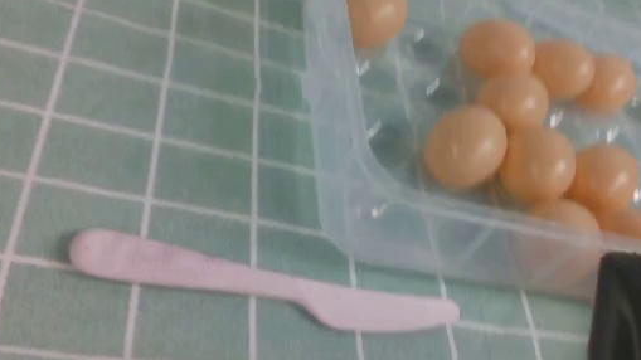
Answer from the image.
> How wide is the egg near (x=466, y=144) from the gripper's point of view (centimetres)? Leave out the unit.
4.8
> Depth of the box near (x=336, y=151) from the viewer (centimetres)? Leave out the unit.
35.1
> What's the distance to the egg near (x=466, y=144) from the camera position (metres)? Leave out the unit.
0.396
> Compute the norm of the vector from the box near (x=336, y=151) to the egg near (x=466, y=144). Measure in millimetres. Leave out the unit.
79
